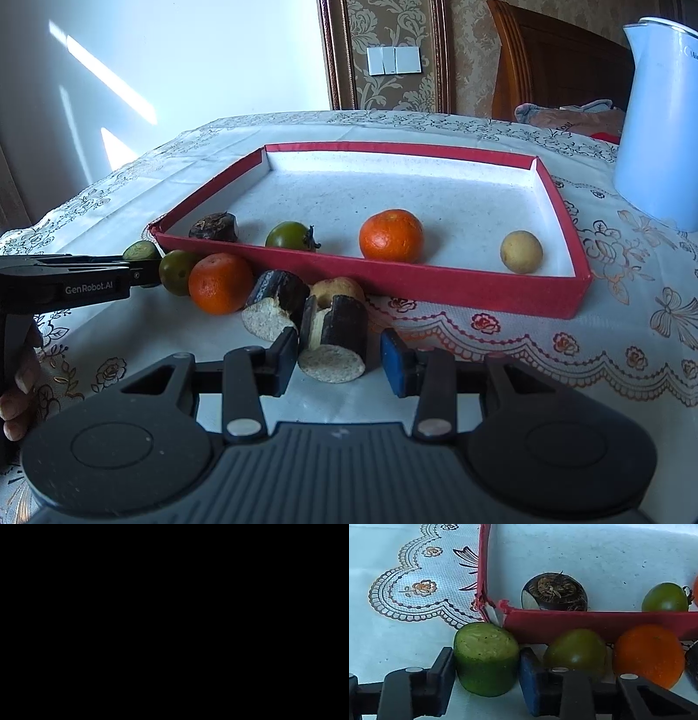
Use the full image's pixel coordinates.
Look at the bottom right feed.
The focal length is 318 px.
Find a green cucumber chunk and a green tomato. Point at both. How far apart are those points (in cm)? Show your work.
Green cucumber chunk: pixel (486, 664), depth ≈ 13.7 cm
Green tomato: pixel (576, 651), depth ≈ 15.0 cm
Offset in the image plane ≈ 4.4 cm
Depth offset = 15.0 - 13.7 = 1.3 cm
Total distance = √(offset in the image plane² + depth offset²) = √(4.4² + 1.3²) = 4.6 cm
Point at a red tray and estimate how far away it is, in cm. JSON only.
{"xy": [588, 621], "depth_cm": 16.6}
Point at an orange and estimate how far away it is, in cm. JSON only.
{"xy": [648, 661], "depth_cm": 14.4}
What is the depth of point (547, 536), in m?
0.307
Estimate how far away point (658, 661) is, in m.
0.143
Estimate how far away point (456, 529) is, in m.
0.312
